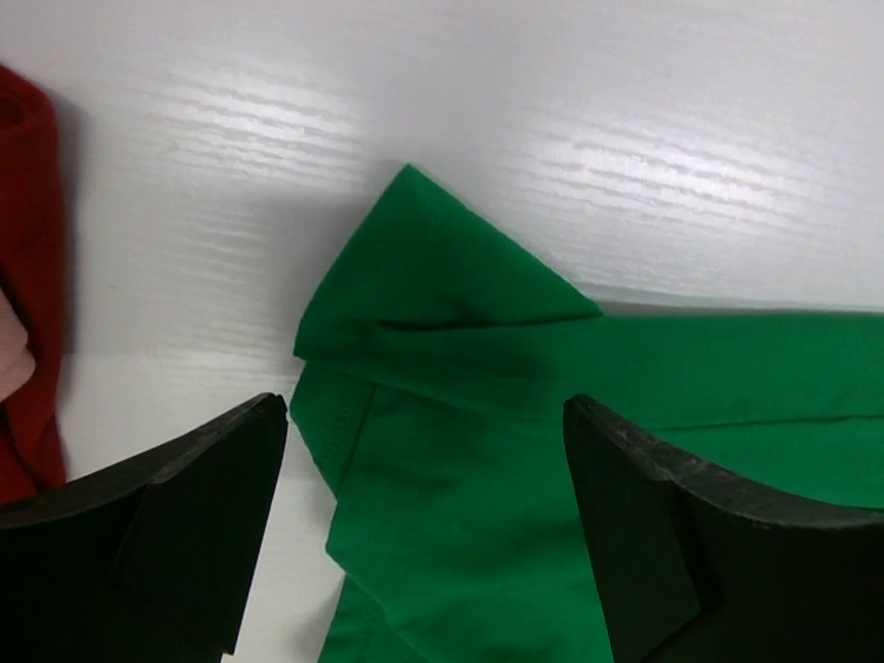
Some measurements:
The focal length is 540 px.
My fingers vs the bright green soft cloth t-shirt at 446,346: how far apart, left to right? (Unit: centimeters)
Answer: right 0.6
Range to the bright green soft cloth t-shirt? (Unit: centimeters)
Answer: 15.8
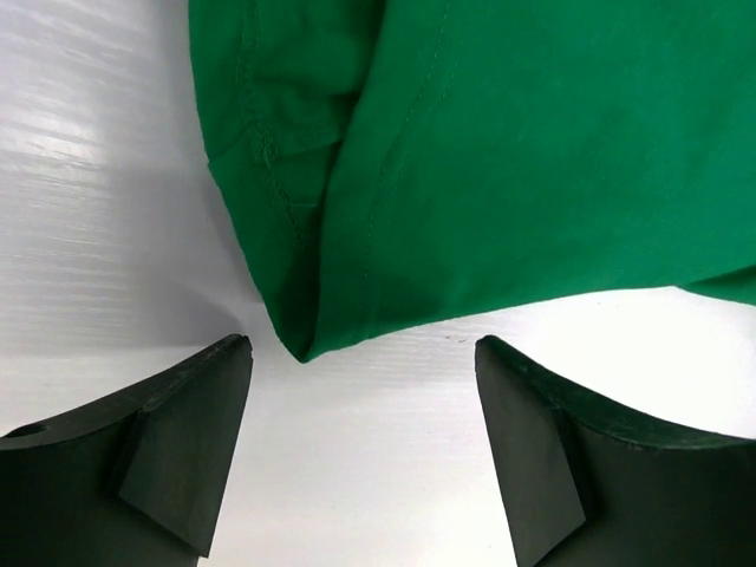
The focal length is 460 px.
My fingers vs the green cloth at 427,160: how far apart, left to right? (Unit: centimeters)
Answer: right 1.8
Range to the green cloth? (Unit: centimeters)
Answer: 12.4
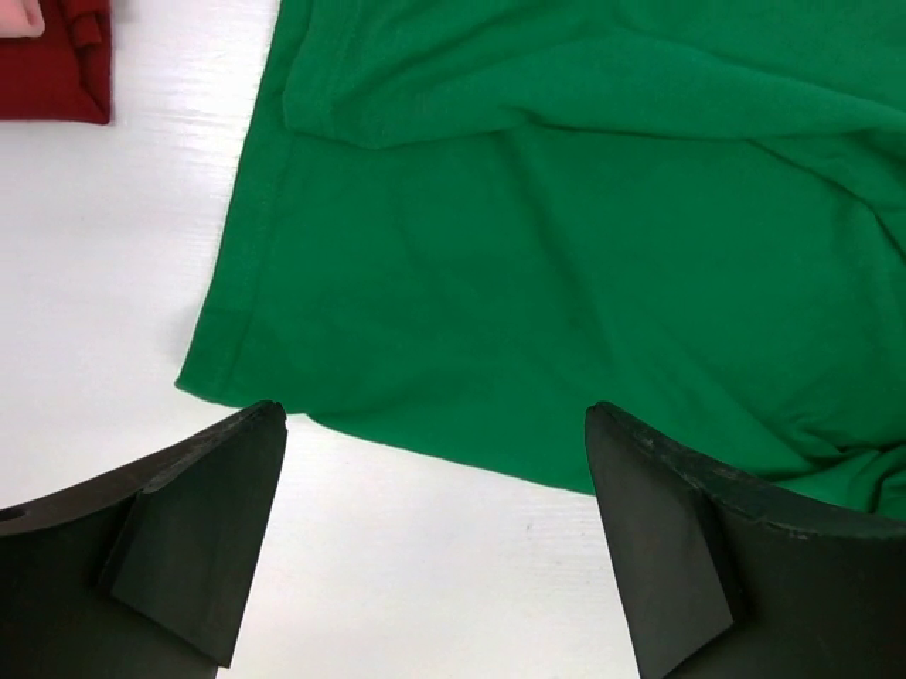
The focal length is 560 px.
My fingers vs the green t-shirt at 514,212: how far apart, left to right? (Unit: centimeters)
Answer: right 3.2
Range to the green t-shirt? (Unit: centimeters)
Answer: 25.1
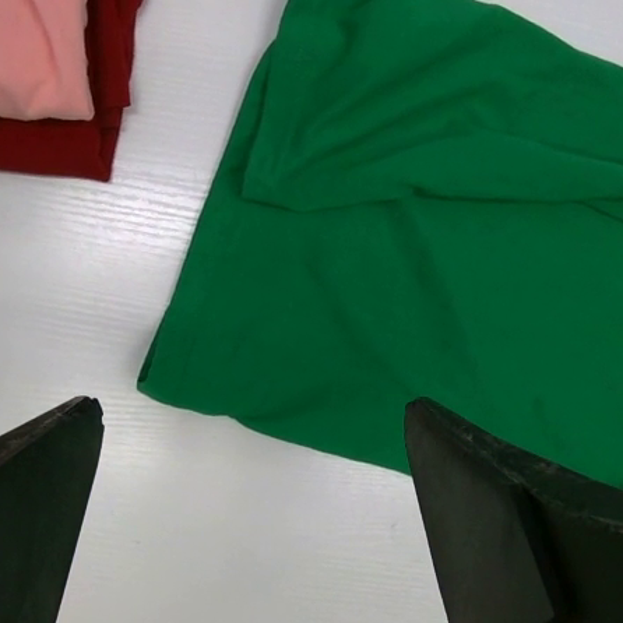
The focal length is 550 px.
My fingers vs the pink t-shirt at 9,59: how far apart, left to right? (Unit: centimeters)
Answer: left 12.0
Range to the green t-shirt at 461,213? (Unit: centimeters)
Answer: 32.9
